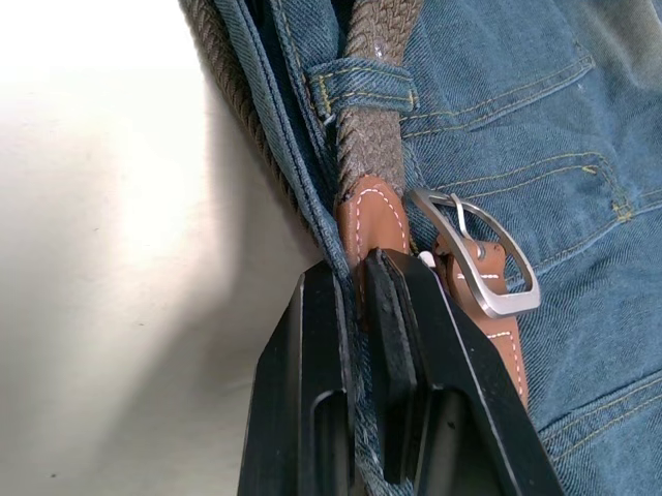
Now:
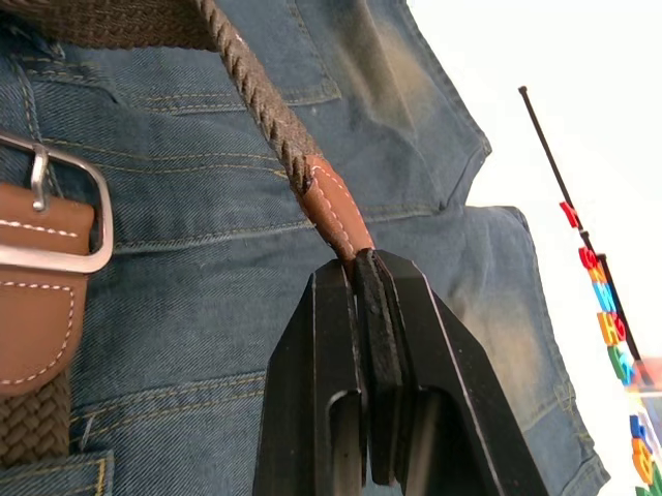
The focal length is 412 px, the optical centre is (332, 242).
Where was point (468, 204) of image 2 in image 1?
out of view
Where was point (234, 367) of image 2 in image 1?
[602, 389]
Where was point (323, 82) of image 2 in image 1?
[578, 52]
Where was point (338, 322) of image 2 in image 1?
on the gripper
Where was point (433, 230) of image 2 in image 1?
out of view
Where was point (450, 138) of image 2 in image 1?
out of view
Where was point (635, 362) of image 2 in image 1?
out of view
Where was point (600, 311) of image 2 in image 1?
out of view
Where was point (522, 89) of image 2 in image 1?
out of view
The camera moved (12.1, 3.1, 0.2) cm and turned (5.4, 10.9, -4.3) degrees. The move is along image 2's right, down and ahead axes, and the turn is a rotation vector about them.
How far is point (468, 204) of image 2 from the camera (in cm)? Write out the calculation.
Match in image 1: out of view, so can't triangulate
Depth ~ 41.5 cm
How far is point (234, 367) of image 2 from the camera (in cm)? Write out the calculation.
Match in image 1: (602, 389)
Lens distortion: small
Corrected for the turn = (602, 389) rotated by (-5.4, -10.9, 4.3) degrees = (497, 434)
Disparity in x = 497 - 234 = 263 px
Pixels from centre = 497 - 332 = 165 px
Depth = (focal length * move right - pixels from centre * move ahead) / disparity = (412 * 12.1 - 165 * 0.2) / 263 = (4985.2 - 33) / 263 = 4952.2 / 263 = 18.8 cm
